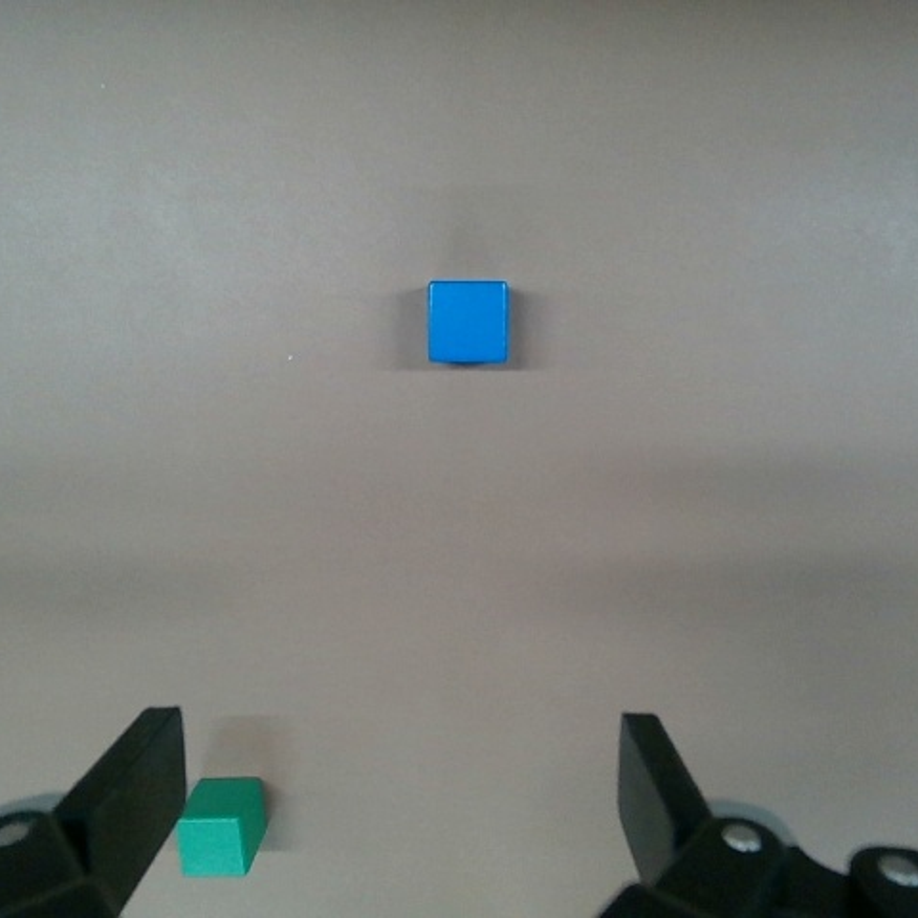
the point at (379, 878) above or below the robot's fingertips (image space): below
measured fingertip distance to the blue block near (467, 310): 13 inches
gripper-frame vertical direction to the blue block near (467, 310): up
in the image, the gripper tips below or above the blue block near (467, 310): below
